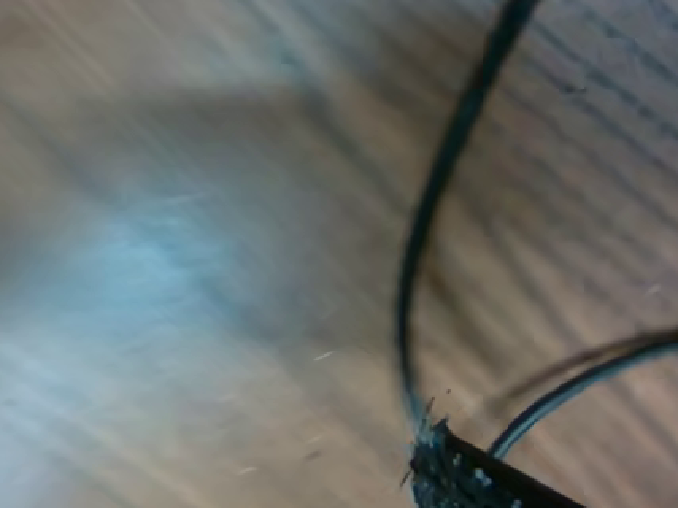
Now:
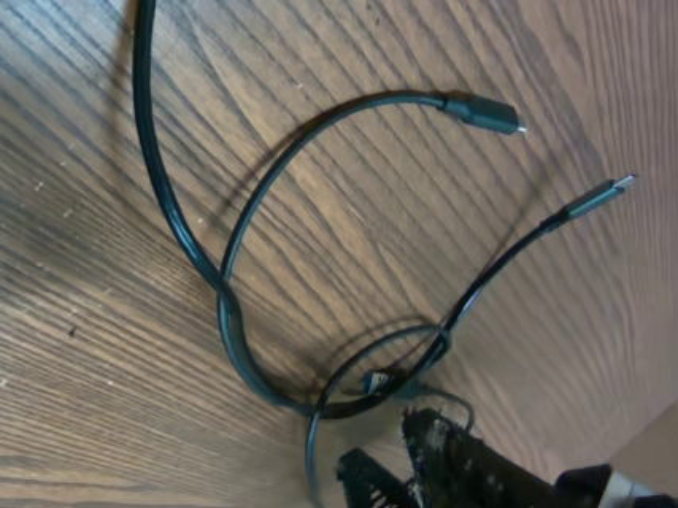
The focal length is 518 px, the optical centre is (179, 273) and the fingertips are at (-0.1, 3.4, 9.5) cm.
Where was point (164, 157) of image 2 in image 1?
[431, 323]
